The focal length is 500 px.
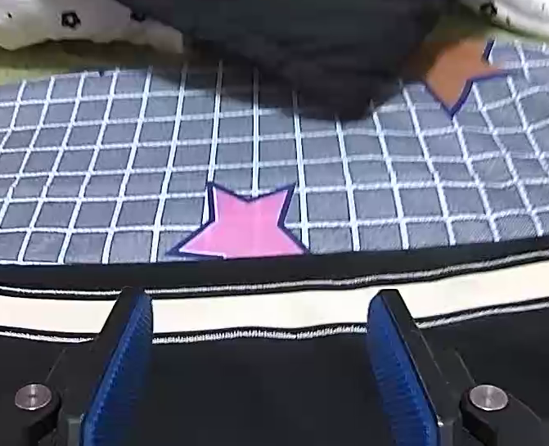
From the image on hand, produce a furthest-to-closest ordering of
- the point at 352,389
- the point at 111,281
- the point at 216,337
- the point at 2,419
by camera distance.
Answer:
the point at 111,281 → the point at 216,337 → the point at 352,389 → the point at 2,419

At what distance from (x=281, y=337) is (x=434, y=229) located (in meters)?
0.171

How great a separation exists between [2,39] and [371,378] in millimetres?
655

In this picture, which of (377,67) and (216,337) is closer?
(216,337)

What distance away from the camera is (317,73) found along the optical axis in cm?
48.8

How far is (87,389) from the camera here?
0.082 meters

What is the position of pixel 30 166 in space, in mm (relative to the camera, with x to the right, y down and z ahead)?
(-263, -57, 500)

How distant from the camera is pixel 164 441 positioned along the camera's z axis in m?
0.290

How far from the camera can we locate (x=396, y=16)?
18.82 inches

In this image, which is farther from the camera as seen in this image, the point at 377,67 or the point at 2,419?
the point at 377,67

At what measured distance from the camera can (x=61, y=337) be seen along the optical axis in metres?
0.355

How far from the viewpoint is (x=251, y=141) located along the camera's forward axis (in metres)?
0.508

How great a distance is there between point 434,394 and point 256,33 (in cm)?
46.4

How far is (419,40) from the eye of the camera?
0.511 metres

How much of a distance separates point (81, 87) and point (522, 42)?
1.980 feet

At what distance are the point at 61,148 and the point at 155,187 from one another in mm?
137

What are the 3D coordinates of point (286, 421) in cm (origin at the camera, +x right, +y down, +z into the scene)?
(0.8, 12.6, 30.3)

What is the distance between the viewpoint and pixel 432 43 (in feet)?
1.924

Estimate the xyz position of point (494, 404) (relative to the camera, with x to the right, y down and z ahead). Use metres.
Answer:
(0.038, 0.032, 0.078)

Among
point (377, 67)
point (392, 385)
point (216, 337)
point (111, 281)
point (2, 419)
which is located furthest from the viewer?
point (377, 67)

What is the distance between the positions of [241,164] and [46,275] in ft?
0.693

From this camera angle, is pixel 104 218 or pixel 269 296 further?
pixel 104 218

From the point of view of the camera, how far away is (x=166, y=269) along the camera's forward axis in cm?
39.6
